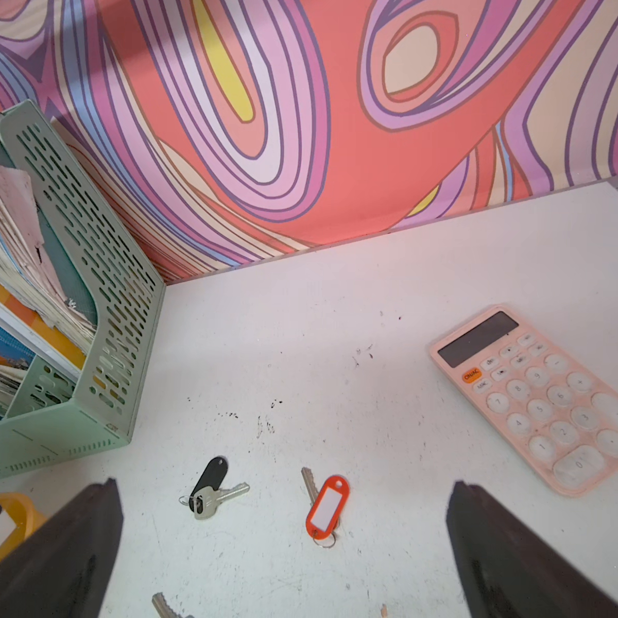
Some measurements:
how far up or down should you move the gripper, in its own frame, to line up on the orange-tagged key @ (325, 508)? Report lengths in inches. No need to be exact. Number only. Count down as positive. 7
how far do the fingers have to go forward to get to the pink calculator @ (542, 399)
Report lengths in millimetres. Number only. 159
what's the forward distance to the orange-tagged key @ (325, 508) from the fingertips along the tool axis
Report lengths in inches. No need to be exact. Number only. 5
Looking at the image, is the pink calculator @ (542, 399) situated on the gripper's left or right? right
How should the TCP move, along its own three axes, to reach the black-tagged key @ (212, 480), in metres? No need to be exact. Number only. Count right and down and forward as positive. (-0.08, 0.20, 0.17)
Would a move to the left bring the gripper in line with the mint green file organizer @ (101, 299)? yes
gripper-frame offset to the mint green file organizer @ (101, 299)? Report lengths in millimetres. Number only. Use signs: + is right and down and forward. (-228, 88, 310)
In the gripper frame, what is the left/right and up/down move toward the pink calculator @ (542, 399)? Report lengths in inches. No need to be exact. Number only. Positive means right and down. (8, 4)
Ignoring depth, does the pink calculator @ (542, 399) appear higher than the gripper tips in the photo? yes
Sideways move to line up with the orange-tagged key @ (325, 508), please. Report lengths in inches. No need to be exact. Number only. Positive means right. 1
